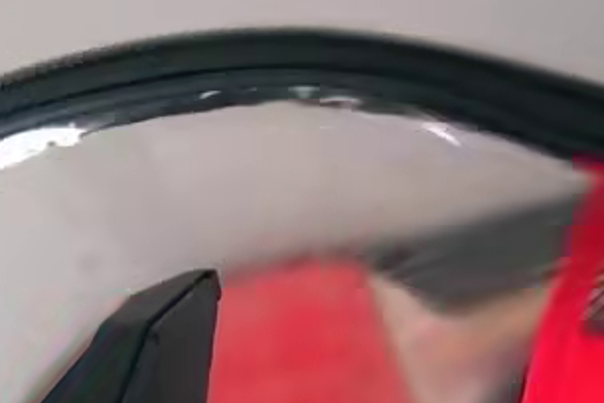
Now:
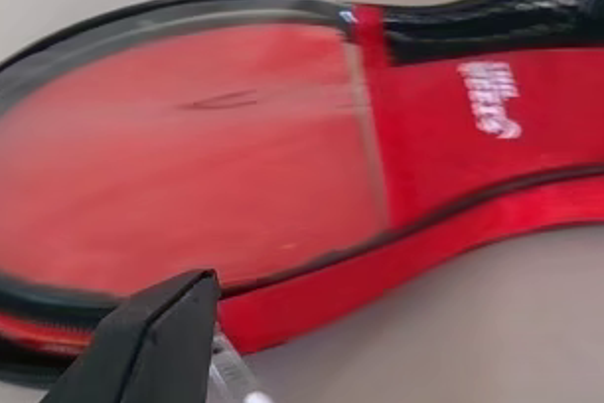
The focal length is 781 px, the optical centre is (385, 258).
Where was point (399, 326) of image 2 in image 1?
out of view
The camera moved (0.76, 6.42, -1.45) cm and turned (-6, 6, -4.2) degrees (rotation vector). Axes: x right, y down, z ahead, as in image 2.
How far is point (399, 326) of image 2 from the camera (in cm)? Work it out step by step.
Same point in image 1: out of view, so can't triangulate
Estimated depth: about 24.7 cm
